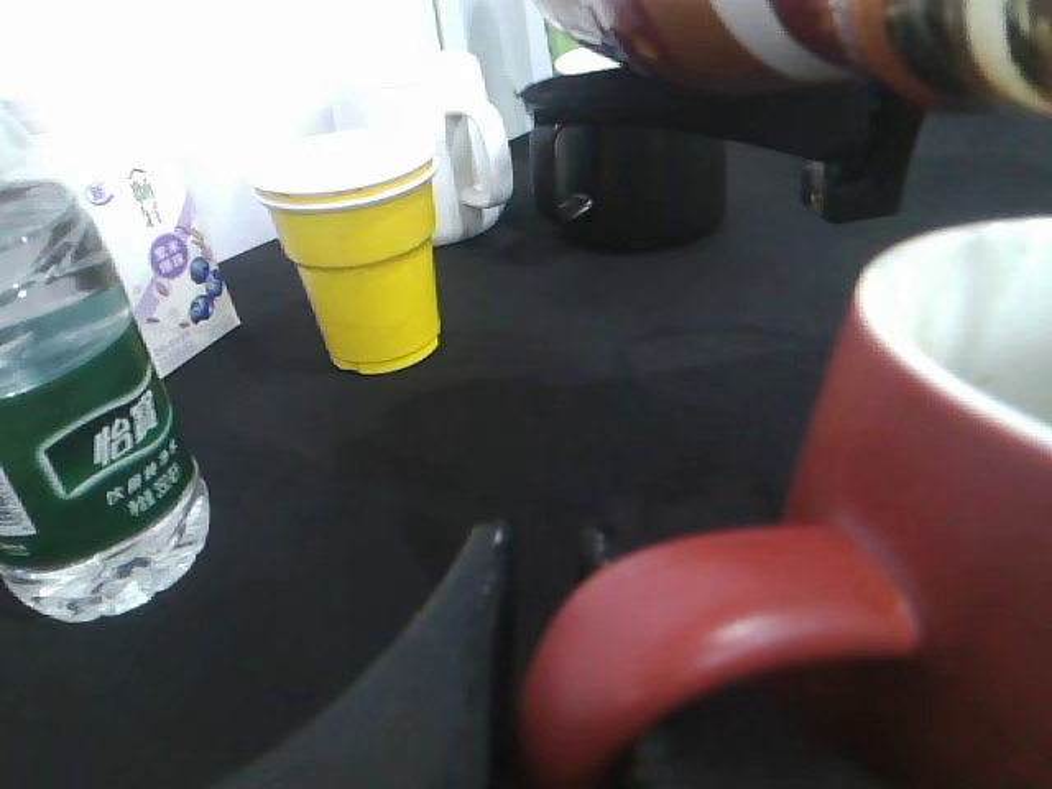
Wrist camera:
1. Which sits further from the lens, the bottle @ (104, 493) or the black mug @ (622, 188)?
the black mug
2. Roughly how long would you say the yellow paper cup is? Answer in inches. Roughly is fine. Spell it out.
four inches
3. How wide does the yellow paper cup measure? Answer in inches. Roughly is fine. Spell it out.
two inches
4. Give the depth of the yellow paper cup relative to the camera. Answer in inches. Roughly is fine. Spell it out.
twelve inches
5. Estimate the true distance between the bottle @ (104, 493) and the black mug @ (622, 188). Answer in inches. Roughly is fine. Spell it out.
ten inches
